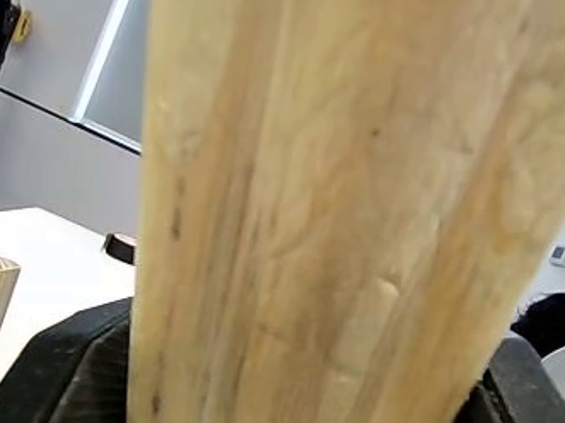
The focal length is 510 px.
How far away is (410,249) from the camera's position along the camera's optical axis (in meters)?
0.06

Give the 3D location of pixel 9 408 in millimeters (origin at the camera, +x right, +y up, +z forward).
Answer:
(-31, -22, 57)

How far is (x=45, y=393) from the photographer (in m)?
0.06

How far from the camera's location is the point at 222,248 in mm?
57

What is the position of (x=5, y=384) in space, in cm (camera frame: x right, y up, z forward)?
(-3.3, -2.1, 6.1)

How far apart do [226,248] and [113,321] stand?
0.03 meters

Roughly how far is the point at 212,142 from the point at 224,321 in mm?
20

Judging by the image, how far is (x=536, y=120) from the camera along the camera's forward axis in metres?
0.05

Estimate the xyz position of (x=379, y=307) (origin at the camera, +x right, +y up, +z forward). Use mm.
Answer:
(11, -11, 57)

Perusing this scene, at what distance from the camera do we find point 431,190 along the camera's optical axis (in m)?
0.05

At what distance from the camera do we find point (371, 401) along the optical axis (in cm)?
6.1

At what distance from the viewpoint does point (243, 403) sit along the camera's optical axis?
6.2 cm

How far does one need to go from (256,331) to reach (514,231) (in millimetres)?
30

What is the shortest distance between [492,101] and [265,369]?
0.125ft

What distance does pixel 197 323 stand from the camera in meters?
0.06

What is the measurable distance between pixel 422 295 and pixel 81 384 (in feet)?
0.14

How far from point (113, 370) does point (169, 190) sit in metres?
0.03

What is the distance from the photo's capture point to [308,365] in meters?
0.06
